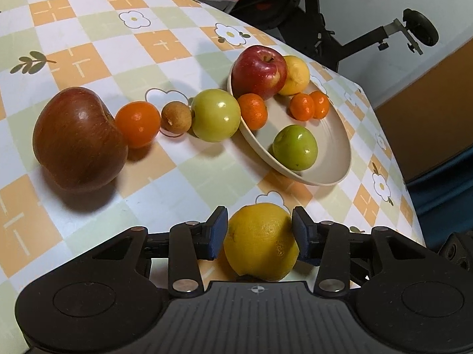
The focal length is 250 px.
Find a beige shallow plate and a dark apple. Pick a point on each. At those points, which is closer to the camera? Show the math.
Beige shallow plate: at (330, 167), depth ≈ 31.2 cm
Dark apple: at (259, 71), depth ≈ 24.2 cm
Comparison: 24.2 < 31.2
Closer: dark apple
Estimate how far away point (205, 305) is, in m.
0.054
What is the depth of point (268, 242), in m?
0.141
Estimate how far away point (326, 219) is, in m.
0.274
